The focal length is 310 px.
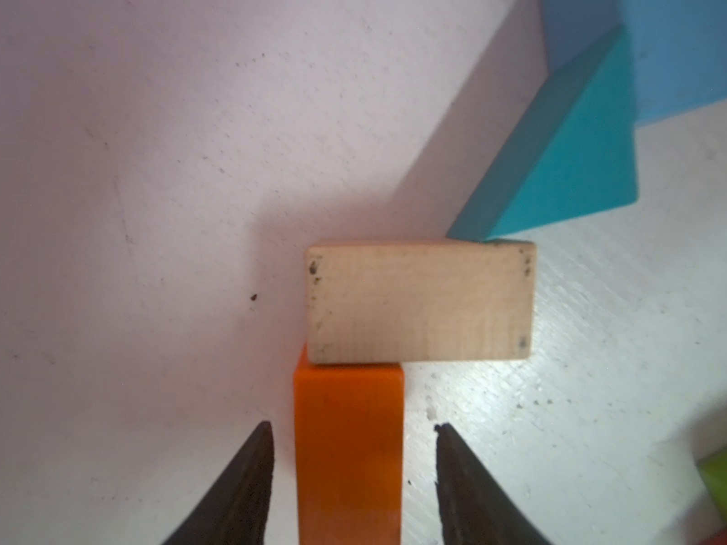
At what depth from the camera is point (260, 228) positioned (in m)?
0.10

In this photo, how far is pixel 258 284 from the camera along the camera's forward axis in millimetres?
103

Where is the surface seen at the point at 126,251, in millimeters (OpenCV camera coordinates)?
(-80, -7, 100)

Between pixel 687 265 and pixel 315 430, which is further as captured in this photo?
pixel 687 265

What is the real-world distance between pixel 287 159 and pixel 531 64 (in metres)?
0.08

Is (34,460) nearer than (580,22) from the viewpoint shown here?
No

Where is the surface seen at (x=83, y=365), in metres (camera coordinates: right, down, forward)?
(-0.100, 0.031, 0.105)

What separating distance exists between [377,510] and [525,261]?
0.08 metres

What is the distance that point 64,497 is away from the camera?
11.2cm

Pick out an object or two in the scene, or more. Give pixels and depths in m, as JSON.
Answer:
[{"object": "teal wedge", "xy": [574, 165], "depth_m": 0.075}, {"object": "pale wooden brick", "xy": [419, 301], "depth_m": 0.079}, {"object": "orange brick", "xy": [348, 471], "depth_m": 0.085}, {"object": "light-blue brick", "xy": [688, 60], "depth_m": 0.072}]

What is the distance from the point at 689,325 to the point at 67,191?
215 millimetres

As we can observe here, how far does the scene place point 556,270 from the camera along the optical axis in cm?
10.6

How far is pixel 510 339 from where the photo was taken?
0.08 meters

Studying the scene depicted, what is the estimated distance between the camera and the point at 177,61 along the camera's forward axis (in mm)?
92

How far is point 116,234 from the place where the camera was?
0.324 ft

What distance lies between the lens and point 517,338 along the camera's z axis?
8.1 centimetres

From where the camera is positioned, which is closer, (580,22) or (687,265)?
(580,22)
